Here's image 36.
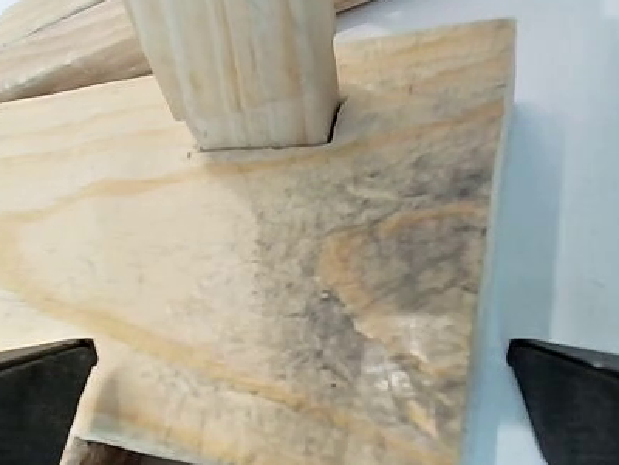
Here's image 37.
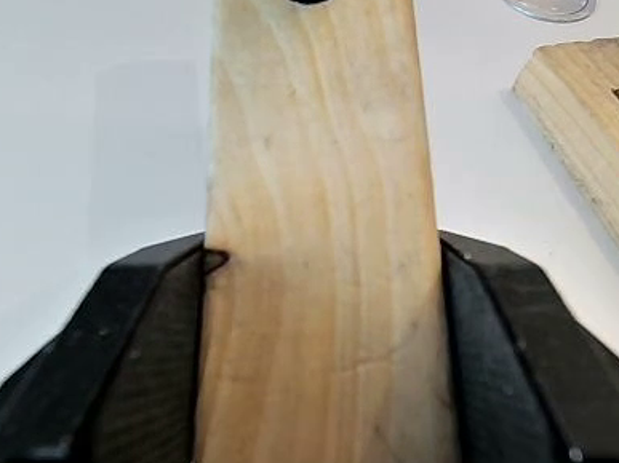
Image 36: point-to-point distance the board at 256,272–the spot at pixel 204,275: 1.2 centimeters
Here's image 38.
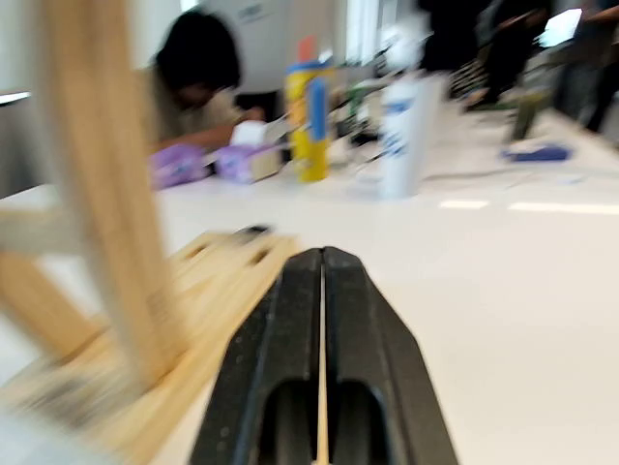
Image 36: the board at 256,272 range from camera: 10.0 centimeters
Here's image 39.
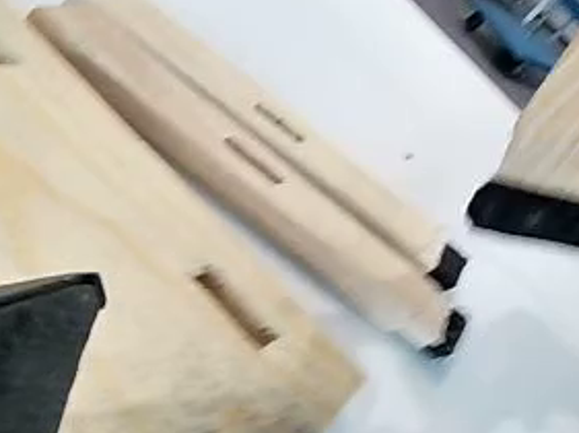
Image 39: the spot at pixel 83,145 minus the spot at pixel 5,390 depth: 15.9 centimeters
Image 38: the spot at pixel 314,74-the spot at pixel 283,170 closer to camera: The spot at pixel 314,74
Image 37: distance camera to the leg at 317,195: 8.9 centimeters
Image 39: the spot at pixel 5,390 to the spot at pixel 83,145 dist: 17.0 centimeters
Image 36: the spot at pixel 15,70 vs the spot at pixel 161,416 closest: The spot at pixel 161,416
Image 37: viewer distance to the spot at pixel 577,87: 20.8 centimeters
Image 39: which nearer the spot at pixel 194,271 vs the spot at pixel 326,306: The spot at pixel 194,271
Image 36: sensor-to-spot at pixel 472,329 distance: 8.5 centimeters
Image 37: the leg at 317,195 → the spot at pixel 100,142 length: 15.6 centimeters
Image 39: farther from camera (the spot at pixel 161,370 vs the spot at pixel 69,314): The spot at pixel 161,370
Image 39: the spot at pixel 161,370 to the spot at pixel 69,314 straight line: 10.0 centimeters
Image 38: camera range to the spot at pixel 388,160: 49.0 centimeters
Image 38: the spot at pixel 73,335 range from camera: 22.3 centimeters
